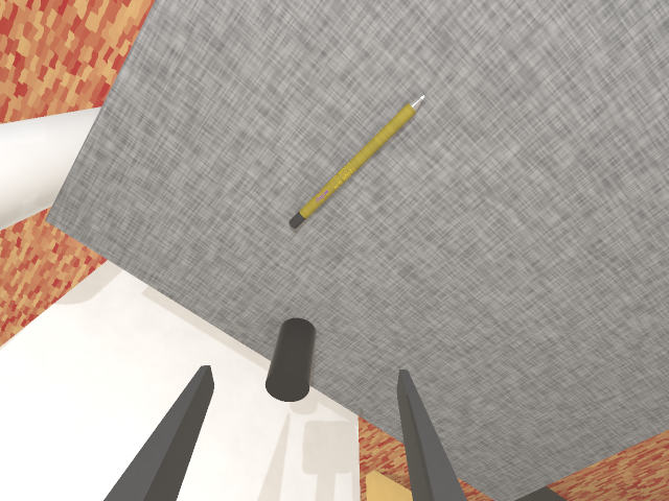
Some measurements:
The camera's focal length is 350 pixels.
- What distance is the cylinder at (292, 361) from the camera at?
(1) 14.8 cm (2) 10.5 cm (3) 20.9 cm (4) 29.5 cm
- 4
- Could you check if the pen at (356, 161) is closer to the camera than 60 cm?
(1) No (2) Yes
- 2
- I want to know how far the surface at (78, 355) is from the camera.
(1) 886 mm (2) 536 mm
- 2
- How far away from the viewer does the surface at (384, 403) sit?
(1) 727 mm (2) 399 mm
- 2
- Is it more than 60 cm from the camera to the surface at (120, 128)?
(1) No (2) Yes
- 1
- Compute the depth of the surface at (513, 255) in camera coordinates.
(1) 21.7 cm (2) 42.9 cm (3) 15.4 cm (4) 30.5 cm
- 4
